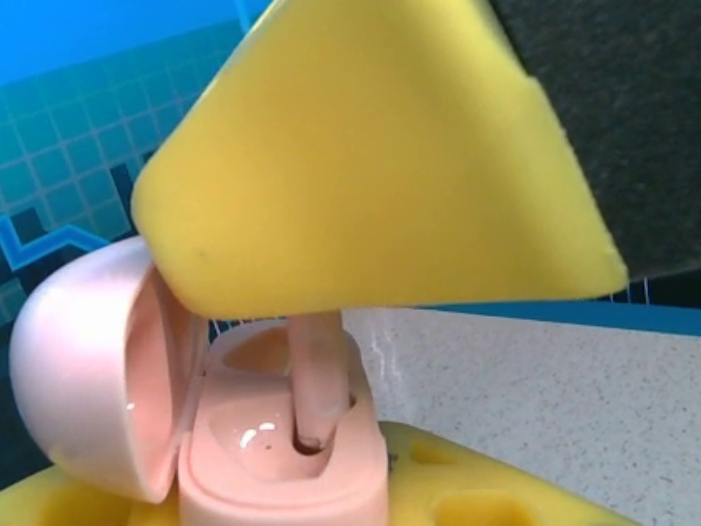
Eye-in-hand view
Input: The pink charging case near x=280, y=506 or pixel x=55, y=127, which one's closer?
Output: pink charging case near x=280, y=506
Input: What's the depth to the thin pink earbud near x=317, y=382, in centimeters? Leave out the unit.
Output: 7.1
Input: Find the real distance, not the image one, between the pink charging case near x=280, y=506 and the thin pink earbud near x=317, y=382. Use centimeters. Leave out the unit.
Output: 1.7
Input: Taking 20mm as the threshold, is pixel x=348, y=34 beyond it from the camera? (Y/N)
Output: Y
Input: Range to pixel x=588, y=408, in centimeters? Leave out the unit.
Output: 60.3
